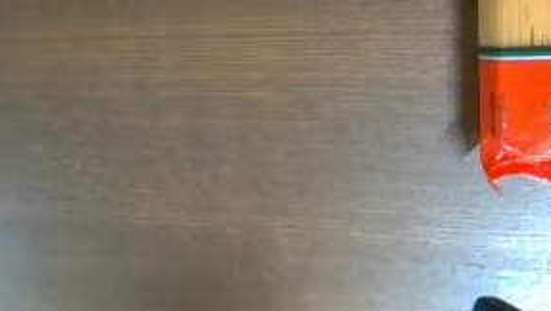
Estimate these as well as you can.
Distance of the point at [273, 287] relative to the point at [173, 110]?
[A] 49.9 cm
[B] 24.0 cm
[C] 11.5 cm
[C]
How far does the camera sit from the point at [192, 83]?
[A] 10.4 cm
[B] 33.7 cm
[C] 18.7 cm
[B]
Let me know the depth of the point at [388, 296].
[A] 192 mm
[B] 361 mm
[B]
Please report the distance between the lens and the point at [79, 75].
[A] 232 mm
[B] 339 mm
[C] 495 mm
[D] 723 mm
[B]
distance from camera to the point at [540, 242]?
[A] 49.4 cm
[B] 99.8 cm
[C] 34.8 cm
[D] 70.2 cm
[C]
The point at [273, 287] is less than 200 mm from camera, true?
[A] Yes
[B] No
[B]
